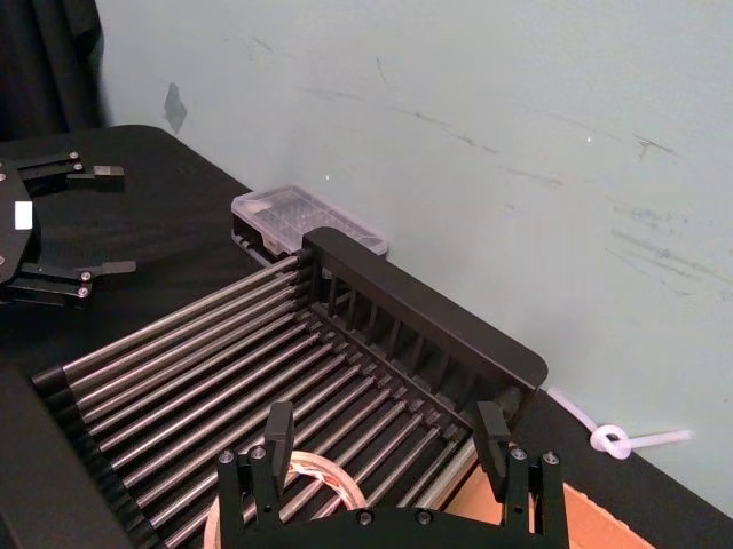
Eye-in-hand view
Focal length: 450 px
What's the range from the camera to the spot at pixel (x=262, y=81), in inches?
20.5 inches
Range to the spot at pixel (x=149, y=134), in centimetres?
71.7 centimetres
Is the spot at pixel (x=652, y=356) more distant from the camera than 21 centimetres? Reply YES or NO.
YES
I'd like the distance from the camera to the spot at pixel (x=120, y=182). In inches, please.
13.2 inches
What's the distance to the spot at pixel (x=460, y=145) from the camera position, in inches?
14.3 inches
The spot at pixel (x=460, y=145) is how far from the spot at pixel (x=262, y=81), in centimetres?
28.0 centimetres
